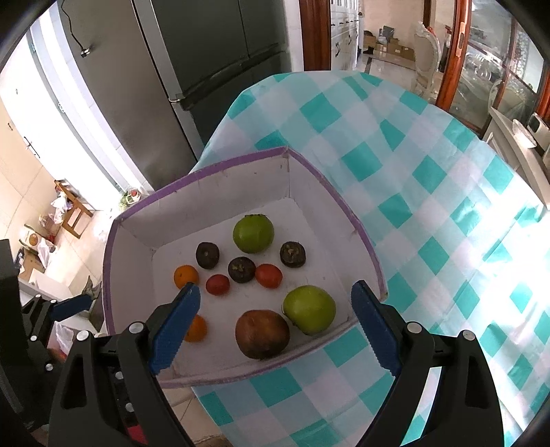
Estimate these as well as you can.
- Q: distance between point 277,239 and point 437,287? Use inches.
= 11
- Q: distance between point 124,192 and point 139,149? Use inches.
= 20
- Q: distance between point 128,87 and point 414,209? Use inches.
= 34
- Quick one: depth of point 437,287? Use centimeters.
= 27
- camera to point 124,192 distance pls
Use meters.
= 1.14
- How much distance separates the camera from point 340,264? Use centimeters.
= 28
